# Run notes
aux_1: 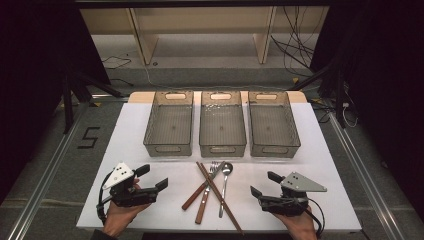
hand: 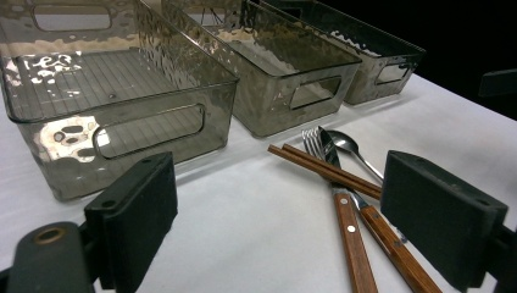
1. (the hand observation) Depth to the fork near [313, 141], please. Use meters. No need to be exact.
0.30 m.
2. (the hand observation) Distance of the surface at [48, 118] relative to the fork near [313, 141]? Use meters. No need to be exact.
0.23 m.
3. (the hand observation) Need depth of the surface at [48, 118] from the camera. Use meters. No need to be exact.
0.15 m.
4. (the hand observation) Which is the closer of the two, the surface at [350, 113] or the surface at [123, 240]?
The surface at [123, 240].
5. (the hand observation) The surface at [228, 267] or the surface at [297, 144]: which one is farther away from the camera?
The surface at [297, 144].
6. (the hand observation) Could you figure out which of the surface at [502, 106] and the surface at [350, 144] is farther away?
The surface at [502, 106].
